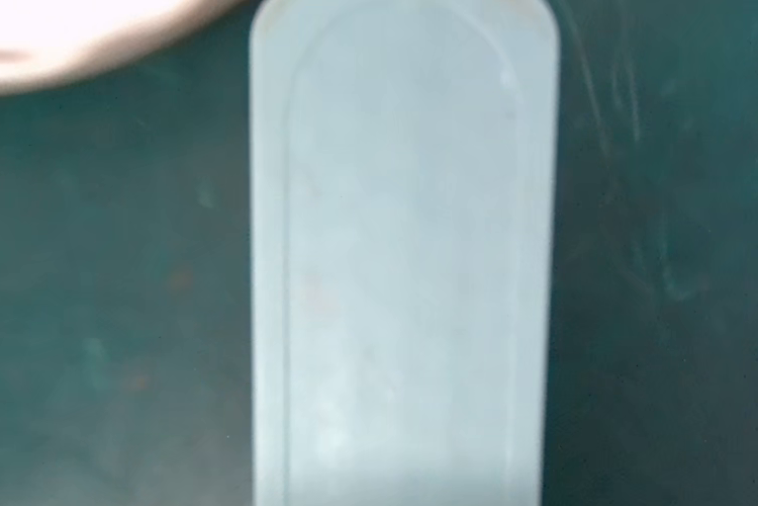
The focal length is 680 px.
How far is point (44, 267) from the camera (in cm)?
14.3
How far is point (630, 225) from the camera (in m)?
0.128
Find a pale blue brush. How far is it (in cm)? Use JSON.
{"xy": [396, 249], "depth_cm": 8.0}
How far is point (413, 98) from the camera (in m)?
0.080
